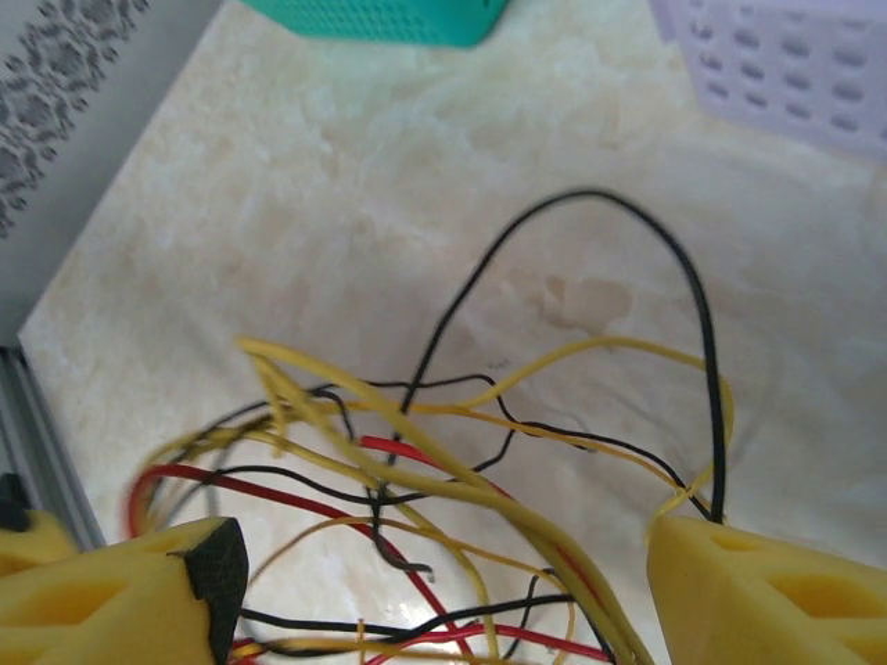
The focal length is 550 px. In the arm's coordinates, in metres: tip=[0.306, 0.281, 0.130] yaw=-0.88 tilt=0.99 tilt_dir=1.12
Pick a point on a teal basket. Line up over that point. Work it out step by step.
Teal basket: pixel (417, 21)
Spot straight below the gripper: (632, 560)
Error right in the image: about -0.065 m
Error up in the image: about 0.271 m
Image right, in the arm's axes = (cos(yaw), sin(yaw)) = (cos(-0.88), sin(-0.88)) = (0.637, -0.771)
Image up, in the arm's axes = (-sin(yaw), cos(yaw)) = (0.771, 0.637)
Move = error right * image right + error up * image up = -0.065 * (0.637, -0.771) + 0.271 * (0.771, 0.637) = (0.168, 0.223) m
New position = tip + move = (0.306, 0.281) + (0.168, 0.223) = (0.474, 0.504) m
Length of the move = sqrt(0.168^2 + 0.223^2) = 0.279 m
Lined up before the move (within 0.02 m)? 0.279 >= 0.02, so no
